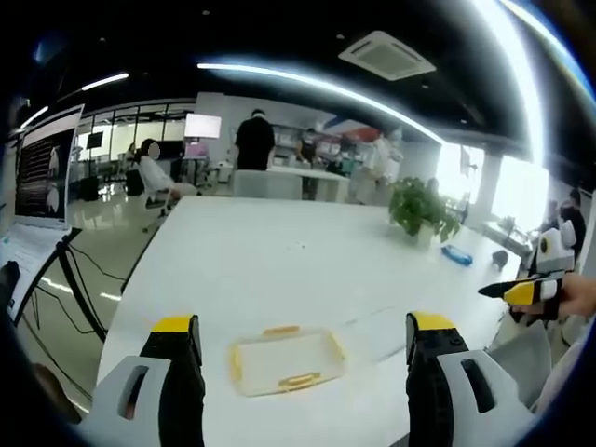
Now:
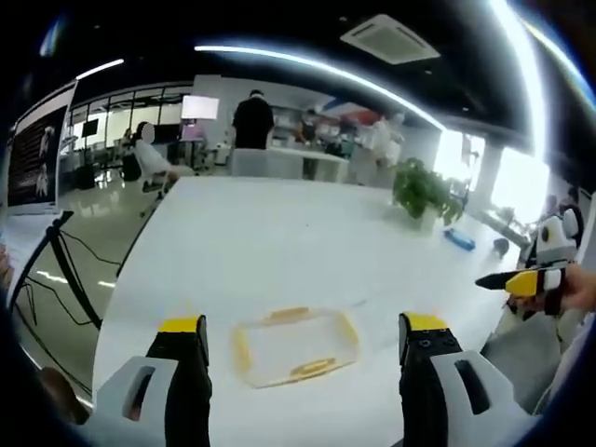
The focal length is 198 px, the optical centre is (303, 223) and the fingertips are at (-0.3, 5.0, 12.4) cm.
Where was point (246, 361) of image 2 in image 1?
[238, 372]
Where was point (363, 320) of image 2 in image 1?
[353, 338]
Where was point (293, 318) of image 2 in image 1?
[284, 336]
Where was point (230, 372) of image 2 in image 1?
[225, 381]
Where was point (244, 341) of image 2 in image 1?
[237, 354]
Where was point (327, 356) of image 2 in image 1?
[313, 370]
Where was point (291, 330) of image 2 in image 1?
[282, 346]
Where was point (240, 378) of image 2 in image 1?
[233, 387]
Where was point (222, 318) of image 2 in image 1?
[220, 334]
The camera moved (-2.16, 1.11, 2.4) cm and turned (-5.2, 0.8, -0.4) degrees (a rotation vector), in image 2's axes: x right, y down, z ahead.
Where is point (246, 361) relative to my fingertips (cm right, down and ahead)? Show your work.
In image 1: (238, 372)
Lens distortion: too large to triangulate
Estimated depth ≈ 21.0 cm
Right of the camera ≈ -7.7 cm
Down from the camera ≈ 18.6 cm
Offset = (right, down, depth) − fingertips = (-7.7, 18.6, 21.0) − (-0.3, 5.0, 12.4) = (-7.4, 13.6, 8.6) cm
Between the fingers? no
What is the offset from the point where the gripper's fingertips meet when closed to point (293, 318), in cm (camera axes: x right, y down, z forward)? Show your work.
In image 1: (284, 336)
Lens distortion: too large to triangulate
Estimated depth ≈ 29.7 cm
Right of the camera ≈ -1.6 cm
Down from the camera ≈ 15.6 cm
Offset = (right, down, depth) − fingertips = (-1.6, 15.6, 29.7) − (-0.3, 5.0, 12.4) = (-1.3, 10.6, 17.3) cm
Between the fingers? no
